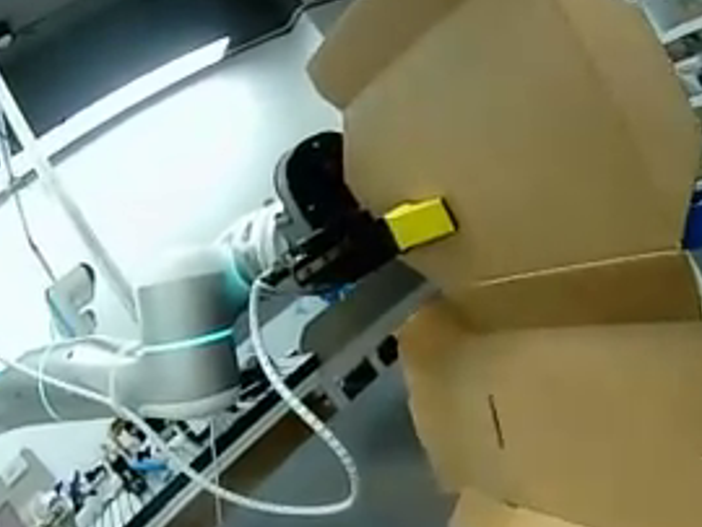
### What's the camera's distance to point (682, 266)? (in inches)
7.9 in

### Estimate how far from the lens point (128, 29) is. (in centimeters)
333.1 cm

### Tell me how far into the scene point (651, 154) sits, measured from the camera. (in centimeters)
19.1 cm

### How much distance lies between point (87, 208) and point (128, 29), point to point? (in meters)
1.267 m

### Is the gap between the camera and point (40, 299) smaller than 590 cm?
Yes

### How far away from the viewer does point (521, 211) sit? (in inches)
10.6 in

